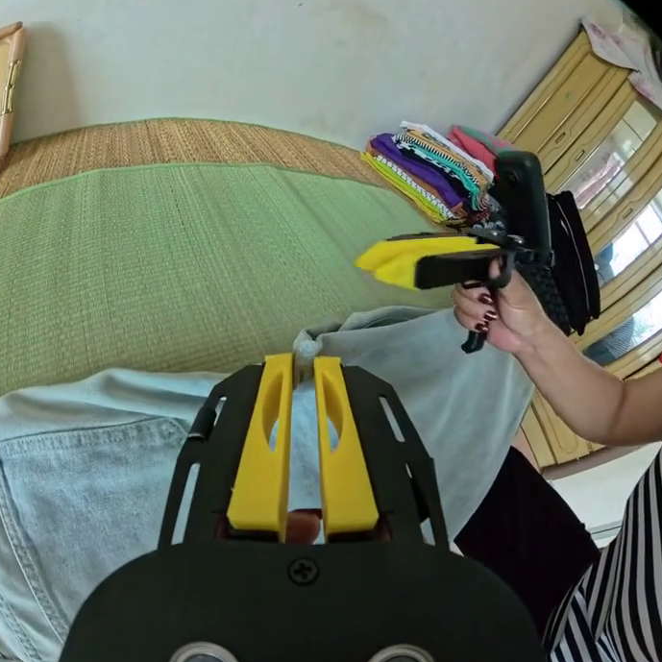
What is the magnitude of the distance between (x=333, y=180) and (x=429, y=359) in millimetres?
535

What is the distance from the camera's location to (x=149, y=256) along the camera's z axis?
0.971 ft

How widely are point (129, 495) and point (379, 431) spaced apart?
8.13 inches

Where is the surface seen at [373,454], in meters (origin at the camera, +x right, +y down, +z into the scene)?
(0.013, 0.037, 0.075)

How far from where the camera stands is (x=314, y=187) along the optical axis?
58.6 cm

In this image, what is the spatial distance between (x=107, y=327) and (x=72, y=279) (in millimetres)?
92

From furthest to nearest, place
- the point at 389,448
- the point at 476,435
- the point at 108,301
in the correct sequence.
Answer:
the point at 476,435
the point at 108,301
the point at 389,448

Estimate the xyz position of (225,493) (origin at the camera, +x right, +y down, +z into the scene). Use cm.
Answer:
(-2.8, 4.3, 6.0)

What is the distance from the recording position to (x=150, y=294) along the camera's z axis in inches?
10.67

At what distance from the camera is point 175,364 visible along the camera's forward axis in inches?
9.64

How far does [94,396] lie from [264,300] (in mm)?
228

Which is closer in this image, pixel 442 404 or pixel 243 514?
pixel 243 514

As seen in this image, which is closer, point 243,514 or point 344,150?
point 243,514

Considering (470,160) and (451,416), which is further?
(470,160)

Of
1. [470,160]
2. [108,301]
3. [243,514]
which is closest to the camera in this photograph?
[243,514]

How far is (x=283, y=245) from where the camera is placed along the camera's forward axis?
0.420 m

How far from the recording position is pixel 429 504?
0.203ft

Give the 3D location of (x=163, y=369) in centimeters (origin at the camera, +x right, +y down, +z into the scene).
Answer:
(-16.7, 3.5, 23.6)

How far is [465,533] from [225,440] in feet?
1.629

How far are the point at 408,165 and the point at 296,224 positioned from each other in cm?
66.2

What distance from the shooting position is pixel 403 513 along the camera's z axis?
5.8 cm

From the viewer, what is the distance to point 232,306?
1.033 ft

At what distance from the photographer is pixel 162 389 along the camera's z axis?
0.196 meters
